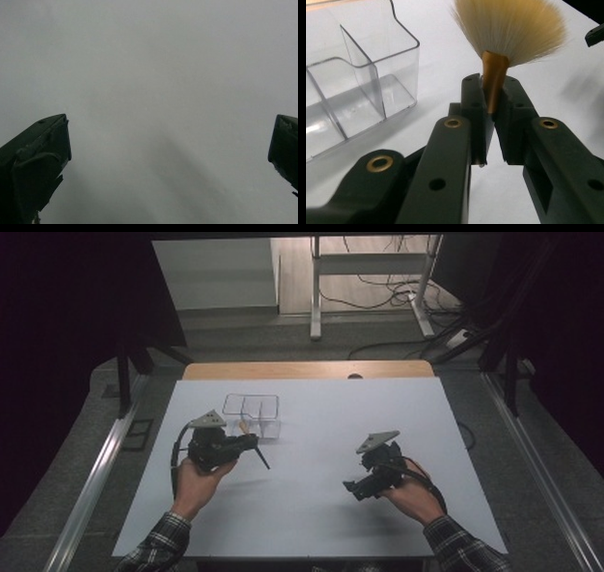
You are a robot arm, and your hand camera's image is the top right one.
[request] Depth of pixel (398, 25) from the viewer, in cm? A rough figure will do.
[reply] 20 centimetres.
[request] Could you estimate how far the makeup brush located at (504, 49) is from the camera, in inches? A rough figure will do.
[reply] 3 inches.
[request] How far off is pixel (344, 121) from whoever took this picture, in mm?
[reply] 196 millimetres.
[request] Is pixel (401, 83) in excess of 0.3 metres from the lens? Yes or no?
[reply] No.
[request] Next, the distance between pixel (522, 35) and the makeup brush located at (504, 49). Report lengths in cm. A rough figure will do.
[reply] 1 centimetre.
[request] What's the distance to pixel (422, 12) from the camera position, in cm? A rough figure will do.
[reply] 36 centimetres.
